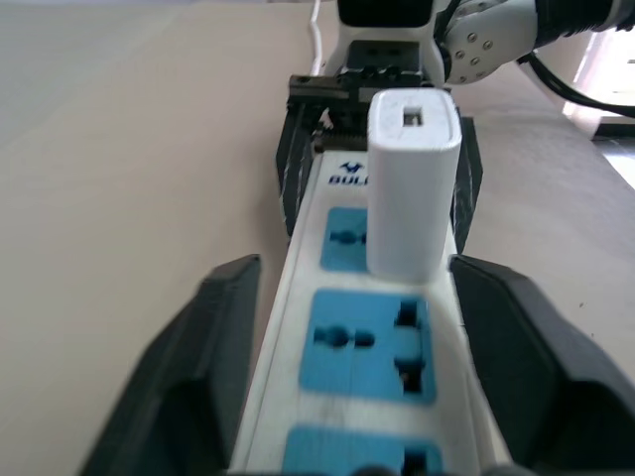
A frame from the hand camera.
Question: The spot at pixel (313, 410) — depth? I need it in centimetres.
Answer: 9.2

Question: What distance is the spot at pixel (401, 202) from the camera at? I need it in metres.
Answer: 0.102

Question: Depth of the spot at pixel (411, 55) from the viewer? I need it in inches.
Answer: 7.5

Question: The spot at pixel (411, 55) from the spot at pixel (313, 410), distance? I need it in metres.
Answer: 0.170

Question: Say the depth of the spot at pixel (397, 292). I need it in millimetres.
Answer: 117

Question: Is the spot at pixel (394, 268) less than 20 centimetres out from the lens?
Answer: Yes

